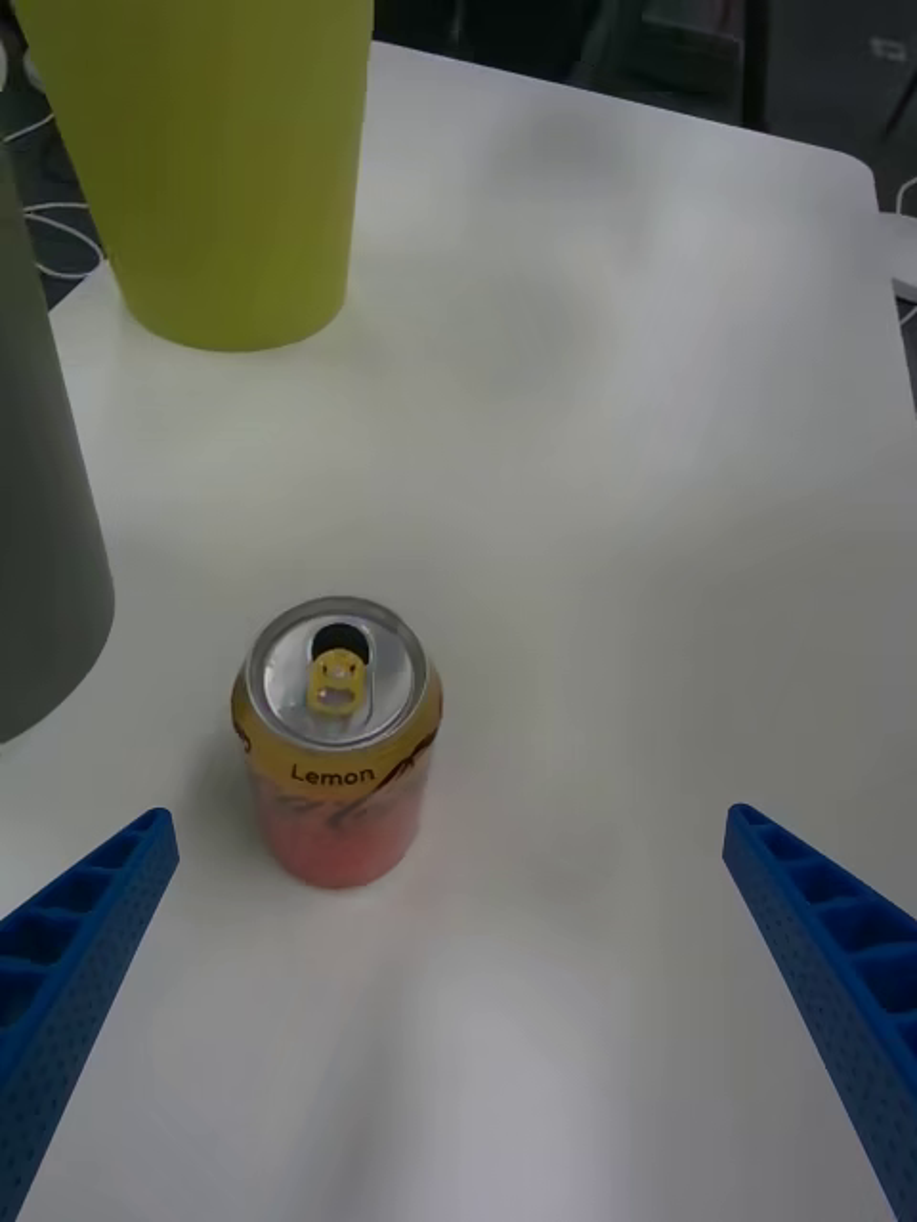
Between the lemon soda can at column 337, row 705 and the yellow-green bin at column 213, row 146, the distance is 337 mm.
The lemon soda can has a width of 61 mm.
